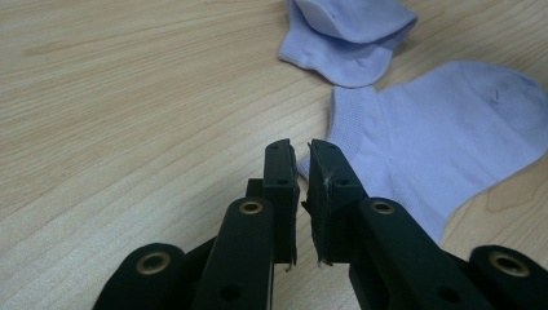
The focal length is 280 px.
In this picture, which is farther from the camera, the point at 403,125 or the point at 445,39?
the point at 445,39

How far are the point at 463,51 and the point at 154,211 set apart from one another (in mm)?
253

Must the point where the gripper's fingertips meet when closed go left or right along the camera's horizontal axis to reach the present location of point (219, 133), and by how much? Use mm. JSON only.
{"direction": "left", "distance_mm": 39}

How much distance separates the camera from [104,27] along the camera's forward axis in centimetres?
18.2

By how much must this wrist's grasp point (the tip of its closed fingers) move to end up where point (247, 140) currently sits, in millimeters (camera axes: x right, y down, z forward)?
(-24, -16, 39)

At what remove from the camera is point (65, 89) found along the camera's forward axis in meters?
0.153

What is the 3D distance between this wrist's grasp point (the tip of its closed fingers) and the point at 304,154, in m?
0.041

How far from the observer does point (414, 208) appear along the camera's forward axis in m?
0.136

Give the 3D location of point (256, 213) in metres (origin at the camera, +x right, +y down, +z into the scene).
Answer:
(-0.004, 0.014, 0.067)

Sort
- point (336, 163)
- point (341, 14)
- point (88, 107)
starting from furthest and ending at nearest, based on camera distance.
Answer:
point (341, 14)
point (88, 107)
point (336, 163)

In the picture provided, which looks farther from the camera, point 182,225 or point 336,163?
point 182,225

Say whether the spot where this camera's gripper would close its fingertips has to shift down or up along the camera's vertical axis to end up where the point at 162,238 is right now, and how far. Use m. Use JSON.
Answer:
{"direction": "down", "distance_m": 0.028}

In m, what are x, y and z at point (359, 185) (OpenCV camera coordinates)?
(0.022, 0.008, 0.073)

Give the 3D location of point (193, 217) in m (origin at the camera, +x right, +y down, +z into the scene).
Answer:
(-0.037, 0.028, 0.127)

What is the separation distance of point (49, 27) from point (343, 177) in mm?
206

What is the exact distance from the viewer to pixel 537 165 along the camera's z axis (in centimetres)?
17.2

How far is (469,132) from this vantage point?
17.1 centimetres

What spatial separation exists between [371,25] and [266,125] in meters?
0.114

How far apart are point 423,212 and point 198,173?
11.2 cm

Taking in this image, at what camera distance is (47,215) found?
0.119m

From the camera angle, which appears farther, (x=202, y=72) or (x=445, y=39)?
(x=445, y=39)

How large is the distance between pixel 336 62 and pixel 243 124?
0.260 ft

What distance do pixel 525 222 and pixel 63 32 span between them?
0.290 meters

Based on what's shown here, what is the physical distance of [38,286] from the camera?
0.347 ft

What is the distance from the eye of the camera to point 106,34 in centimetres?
17.9

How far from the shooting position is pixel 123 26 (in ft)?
0.606

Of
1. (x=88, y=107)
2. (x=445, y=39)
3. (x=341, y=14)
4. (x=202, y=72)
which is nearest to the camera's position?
(x=88, y=107)
